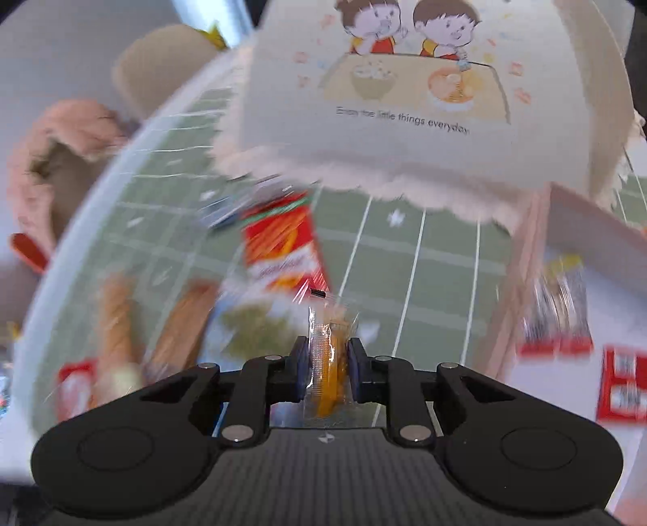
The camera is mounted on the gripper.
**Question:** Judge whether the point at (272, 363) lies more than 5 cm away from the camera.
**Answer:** Yes.

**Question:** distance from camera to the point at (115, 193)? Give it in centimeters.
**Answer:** About 35.2 cm from the camera.

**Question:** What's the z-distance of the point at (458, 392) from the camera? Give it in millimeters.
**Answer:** The depth is 70 mm.

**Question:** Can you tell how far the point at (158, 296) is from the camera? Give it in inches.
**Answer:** About 9.9 in from the camera.

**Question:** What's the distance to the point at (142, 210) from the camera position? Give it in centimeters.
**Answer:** Maybe 31.5 cm.

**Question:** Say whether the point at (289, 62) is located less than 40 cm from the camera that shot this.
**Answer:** Yes.

